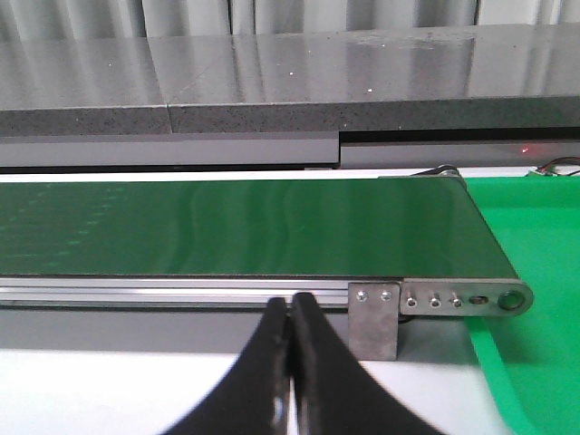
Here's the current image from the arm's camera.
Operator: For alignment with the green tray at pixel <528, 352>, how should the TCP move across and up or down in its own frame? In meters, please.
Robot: right by 0.165 m, then down by 0.136 m
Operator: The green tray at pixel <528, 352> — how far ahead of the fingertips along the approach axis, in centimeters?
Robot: 16.3 cm
